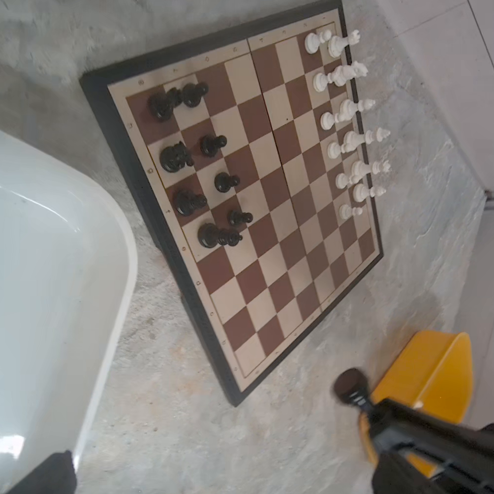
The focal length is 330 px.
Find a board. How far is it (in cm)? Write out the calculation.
Location: (262, 288)
Edge pixels: (207, 35), (333, 306)
Size in the image = sqrt((333 - 207)^2 + (306 - 35)^2) = 299 px
Real size: about 29.3 cm
Depth = focal length * real size / size in the image = 330 * 29.3 / 299 = 32.3 cm
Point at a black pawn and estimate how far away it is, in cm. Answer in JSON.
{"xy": [212, 142], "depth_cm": 26.5}
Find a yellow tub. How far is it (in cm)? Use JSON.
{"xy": [429, 378], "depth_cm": 47.6}
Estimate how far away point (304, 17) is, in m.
0.32
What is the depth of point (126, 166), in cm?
24.1
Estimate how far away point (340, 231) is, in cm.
39.5
